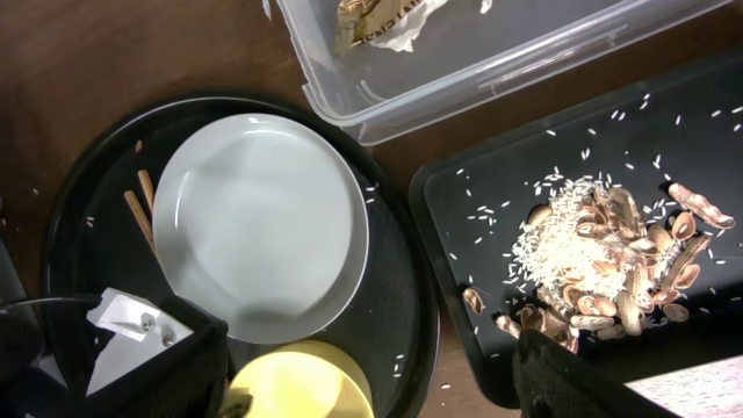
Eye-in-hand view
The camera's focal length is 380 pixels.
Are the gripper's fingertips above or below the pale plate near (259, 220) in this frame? below
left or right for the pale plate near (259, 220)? left
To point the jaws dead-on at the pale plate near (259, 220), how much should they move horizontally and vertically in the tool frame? 9.4 cm to the left and 7.1 cm down
